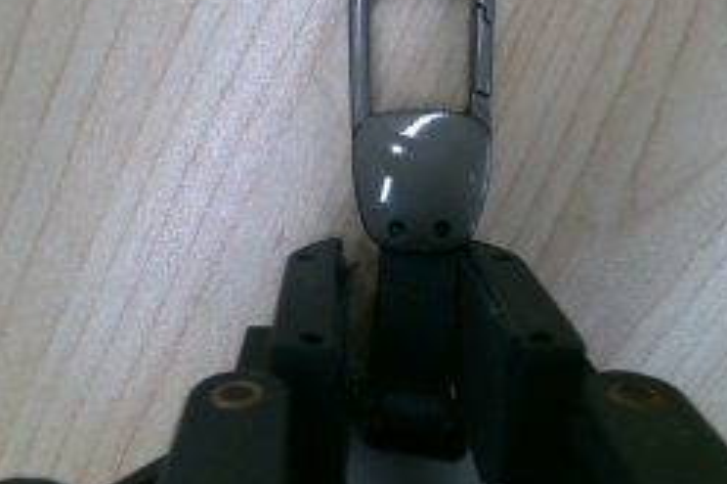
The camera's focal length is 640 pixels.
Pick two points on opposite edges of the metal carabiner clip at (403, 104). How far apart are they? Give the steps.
Real size ≈ 2.0 cm
Endpoints: (353, 104), (488, 104)
Size in the image = 488 - 353 = 135 px
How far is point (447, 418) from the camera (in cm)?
8.9
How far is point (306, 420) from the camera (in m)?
0.074
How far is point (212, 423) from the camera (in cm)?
6.4
